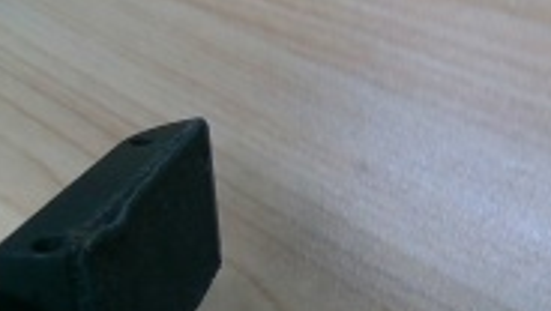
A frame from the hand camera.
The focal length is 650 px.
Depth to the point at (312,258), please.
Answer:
4.5 in.
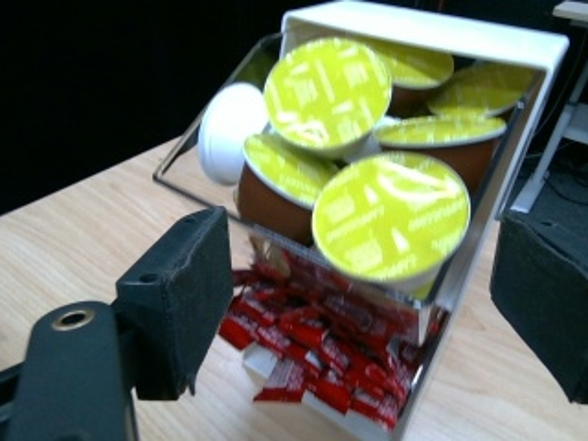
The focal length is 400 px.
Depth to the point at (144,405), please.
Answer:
12.0 in.
